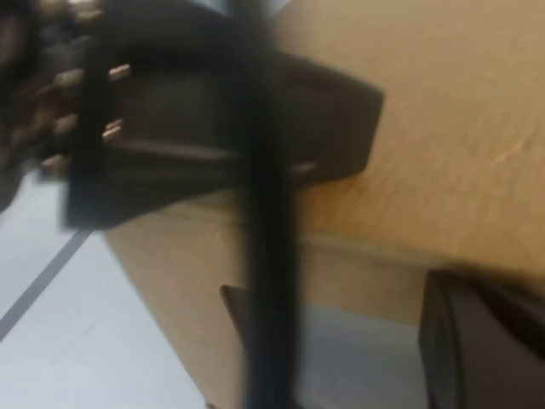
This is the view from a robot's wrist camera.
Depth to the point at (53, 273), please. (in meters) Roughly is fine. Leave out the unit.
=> 0.64
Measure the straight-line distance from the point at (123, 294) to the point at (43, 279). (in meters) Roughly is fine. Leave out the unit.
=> 0.13
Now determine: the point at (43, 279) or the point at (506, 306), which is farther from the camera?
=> point at (43, 279)
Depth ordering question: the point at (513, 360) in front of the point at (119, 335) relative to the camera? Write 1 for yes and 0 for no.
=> 1
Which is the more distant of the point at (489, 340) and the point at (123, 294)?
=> point at (123, 294)
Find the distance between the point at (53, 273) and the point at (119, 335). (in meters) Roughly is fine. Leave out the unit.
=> 0.17
